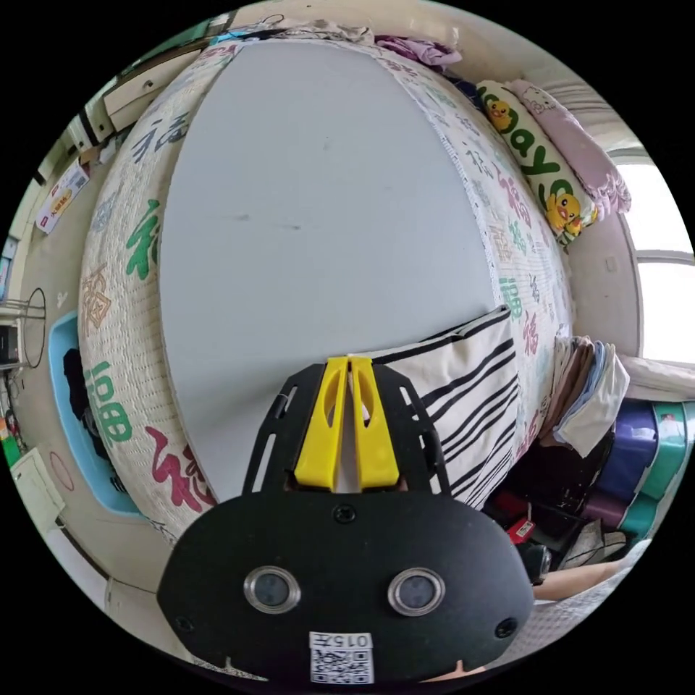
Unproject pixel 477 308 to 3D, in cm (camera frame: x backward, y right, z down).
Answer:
(-22.0, 15.9, -5.9)

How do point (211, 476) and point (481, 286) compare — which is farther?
point (481, 286)

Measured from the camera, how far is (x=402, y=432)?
0.08 metres

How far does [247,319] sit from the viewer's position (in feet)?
0.38

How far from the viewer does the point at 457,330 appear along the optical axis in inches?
7.54

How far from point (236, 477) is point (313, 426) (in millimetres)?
94

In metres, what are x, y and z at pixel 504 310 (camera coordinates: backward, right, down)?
(-0.224, 0.210, -0.060)

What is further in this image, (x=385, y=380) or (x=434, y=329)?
(x=434, y=329)

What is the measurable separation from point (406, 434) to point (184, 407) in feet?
0.42

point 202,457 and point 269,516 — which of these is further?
point 202,457

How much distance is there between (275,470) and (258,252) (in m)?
0.12

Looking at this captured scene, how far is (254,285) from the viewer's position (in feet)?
0.38

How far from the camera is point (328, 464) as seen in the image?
2.55 inches

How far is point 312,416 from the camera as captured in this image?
83 millimetres

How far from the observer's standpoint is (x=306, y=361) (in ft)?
0.44

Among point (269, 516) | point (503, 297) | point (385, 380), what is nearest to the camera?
point (269, 516)

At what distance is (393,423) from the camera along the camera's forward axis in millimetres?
80

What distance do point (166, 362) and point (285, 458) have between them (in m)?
0.10

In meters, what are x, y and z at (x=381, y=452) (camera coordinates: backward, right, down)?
(-0.068, 0.012, 0.035)

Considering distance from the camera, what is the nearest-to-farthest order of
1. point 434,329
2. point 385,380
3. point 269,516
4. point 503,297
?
point 269,516, point 385,380, point 434,329, point 503,297

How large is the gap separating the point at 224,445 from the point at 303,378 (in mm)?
76

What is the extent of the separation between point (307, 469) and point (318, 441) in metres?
0.01

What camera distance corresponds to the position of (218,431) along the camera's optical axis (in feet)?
0.36
